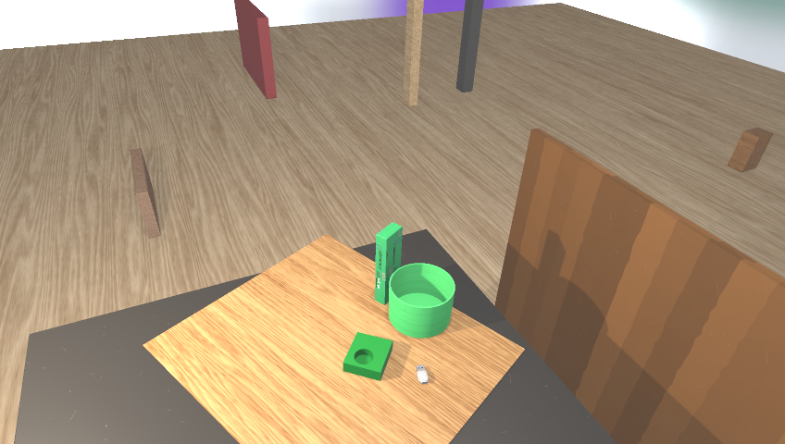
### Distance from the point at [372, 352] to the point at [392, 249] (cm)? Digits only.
17.3

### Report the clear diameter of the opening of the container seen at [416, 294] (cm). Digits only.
10.6

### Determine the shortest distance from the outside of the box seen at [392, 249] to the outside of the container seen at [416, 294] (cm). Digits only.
0.7

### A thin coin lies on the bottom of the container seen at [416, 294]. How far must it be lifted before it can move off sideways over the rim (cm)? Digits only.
6.9

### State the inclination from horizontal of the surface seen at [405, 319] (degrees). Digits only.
89

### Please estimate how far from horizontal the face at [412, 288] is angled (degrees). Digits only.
88

